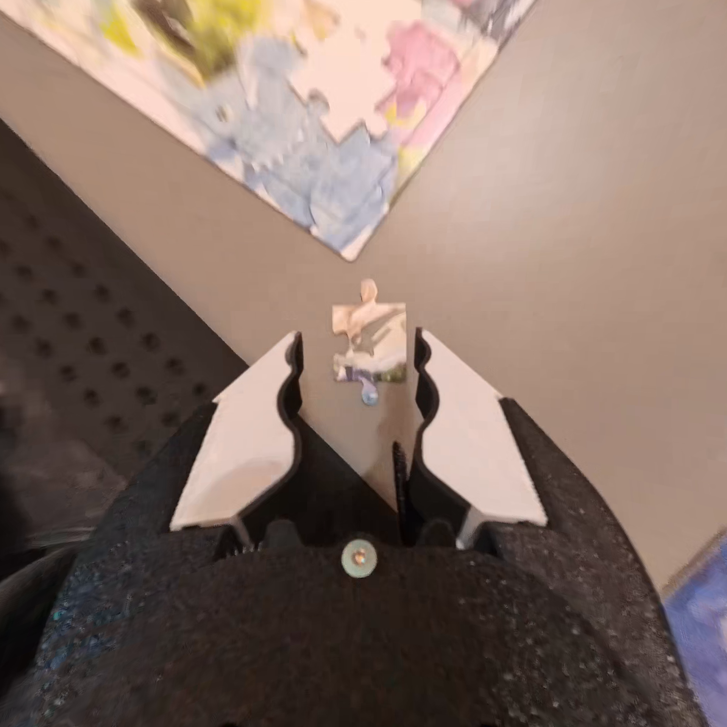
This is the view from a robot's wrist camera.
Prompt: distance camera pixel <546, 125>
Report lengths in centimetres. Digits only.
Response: 17.2

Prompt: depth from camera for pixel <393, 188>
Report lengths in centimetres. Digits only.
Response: 18.3

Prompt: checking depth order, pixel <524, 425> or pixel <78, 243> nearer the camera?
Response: pixel <524, 425>

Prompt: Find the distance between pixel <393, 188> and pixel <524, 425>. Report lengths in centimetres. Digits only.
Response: 16.0

